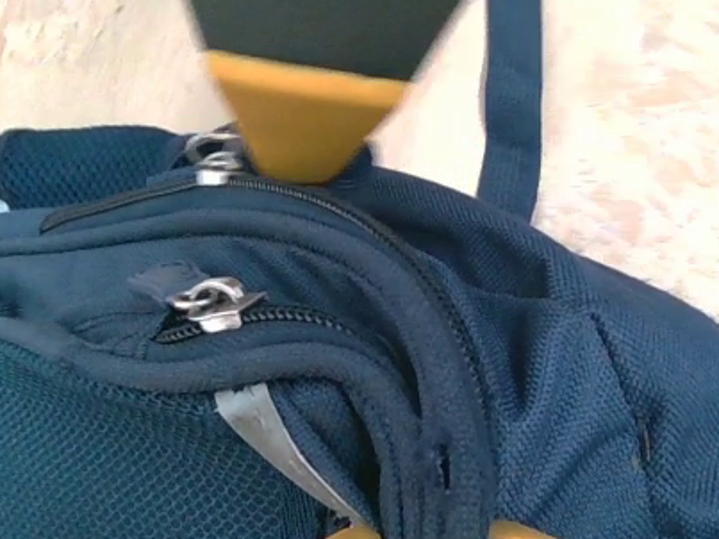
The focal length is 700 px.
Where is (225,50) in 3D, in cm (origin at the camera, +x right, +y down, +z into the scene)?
(-2.1, -3.5, 11.7)

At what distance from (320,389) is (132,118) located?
0.944 feet

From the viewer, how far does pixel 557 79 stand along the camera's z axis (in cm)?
29.0

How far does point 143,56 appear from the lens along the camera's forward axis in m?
0.367

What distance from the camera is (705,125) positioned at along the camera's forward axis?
0.262 metres

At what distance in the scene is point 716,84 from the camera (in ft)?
0.874

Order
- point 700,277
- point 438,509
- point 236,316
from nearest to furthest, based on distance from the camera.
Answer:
point 438,509 < point 236,316 < point 700,277

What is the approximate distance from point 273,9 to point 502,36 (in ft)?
0.698

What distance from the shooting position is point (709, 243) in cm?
24.7

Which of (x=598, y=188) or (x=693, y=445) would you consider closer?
(x=693, y=445)

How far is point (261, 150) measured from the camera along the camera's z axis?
0.130 m

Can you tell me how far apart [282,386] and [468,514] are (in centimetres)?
4.0

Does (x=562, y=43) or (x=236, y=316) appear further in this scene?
(x=562, y=43)

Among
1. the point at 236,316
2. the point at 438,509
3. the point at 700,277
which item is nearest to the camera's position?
the point at 438,509

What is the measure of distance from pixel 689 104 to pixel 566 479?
0.204 m

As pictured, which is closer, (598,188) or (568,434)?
(568,434)

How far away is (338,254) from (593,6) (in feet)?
0.782

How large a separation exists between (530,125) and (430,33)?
18.5cm

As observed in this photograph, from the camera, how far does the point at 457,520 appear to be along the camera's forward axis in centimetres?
7.5

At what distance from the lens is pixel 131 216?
0.465 ft

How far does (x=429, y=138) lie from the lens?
29.9 cm

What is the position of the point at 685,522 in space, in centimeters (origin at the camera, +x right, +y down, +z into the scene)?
(5.9, 4.6, 11.9)

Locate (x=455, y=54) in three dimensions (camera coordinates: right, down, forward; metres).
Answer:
(0.043, -0.094, 0.309)
